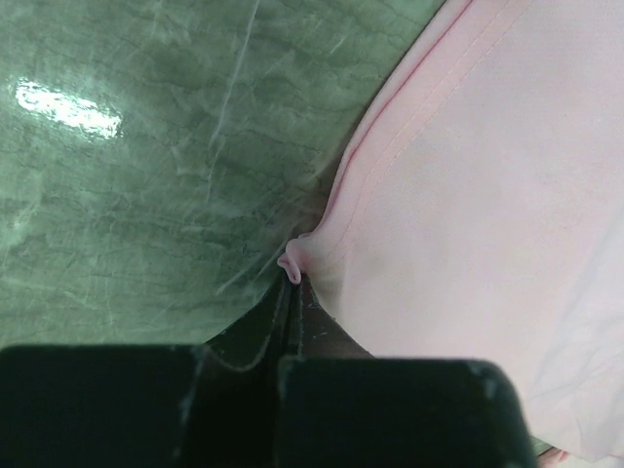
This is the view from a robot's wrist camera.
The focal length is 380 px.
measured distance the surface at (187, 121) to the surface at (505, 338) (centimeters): 19.3
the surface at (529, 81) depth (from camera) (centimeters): 13.2
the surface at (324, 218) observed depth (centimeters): 13.9
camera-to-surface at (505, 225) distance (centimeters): 16.4
